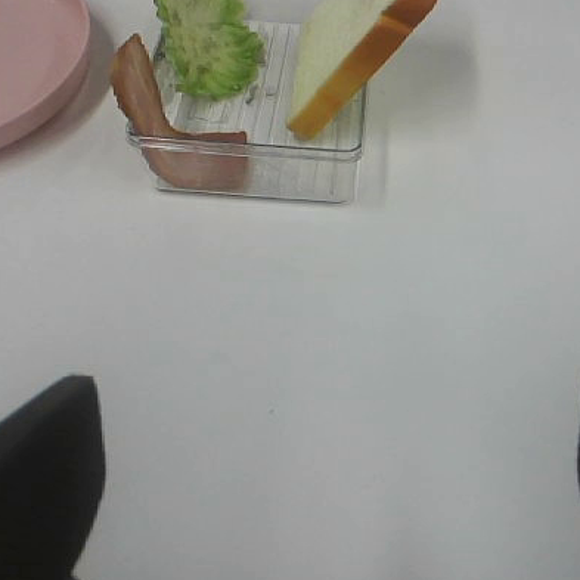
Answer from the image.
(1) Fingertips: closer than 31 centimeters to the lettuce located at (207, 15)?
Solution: Nope.
